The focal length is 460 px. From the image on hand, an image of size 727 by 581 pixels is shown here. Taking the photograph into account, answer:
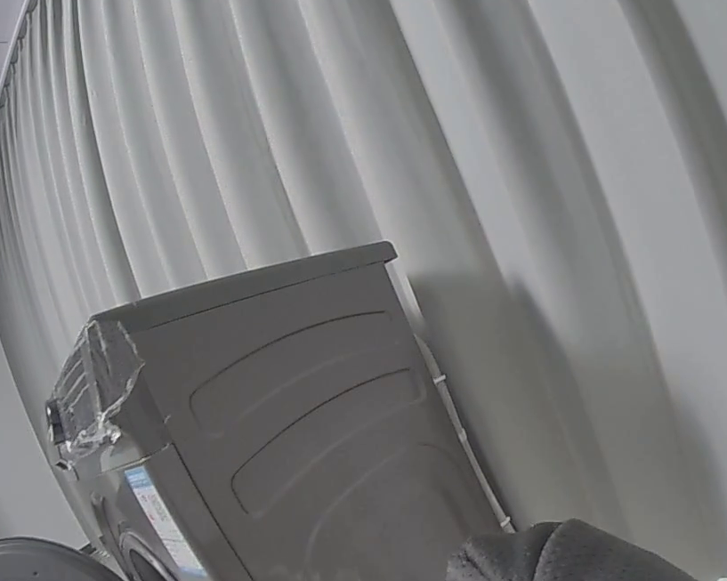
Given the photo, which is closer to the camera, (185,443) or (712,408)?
(185,443)

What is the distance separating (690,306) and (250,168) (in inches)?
37.12

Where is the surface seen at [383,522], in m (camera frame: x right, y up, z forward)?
(0.011, -0.267, 0.507)

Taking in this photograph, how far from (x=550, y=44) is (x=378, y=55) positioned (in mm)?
307

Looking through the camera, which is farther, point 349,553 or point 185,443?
point 349,553

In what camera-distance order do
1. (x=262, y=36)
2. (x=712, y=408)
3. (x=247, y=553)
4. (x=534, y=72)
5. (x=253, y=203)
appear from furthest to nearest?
1. (x=253, y=203)
2. (x=262, y=36)
3. (x=534, y=72)
4. (x=712, y=408)
5. (x=247, y=553)

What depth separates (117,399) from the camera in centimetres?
38.9

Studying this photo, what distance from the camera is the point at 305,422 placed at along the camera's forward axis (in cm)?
49.9

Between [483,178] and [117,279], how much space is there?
134.2 centimetres

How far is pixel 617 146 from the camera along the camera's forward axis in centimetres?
58.1

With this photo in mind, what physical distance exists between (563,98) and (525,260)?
26.5cm

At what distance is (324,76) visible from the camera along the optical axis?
855mm

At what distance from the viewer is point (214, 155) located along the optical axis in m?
1.11

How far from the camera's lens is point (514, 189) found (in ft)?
2.12

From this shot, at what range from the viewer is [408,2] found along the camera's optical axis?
2.439 feet

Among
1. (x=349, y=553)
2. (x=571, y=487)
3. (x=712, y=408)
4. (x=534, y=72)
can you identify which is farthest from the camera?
(x=571, y=487)

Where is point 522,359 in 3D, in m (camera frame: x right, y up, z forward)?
(0.272, -0.120, 0.766)

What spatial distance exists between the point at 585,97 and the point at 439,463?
57.1 centimetres

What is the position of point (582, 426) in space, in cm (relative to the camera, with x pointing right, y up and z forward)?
(33.5, -21.5, 64.7)

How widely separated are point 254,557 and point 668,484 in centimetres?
64.3

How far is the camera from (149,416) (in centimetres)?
40.0

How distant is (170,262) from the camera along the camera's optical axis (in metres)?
1.36

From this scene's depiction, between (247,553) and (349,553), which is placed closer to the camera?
(247,553)
